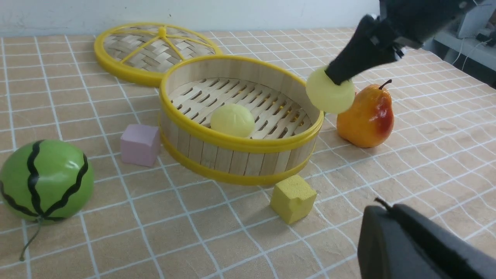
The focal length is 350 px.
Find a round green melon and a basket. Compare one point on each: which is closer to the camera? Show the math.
Round green melon: pixel (47, 181), depth ≈ 29.0 cm
Basket: pixel (209, 81), depth ≈ 54.6 cm
Compare the depths: 29.0 < 54.6
Closer to the camera: round green melon
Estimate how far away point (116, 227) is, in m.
0.341
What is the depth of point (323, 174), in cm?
47.7
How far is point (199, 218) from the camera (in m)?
0.371
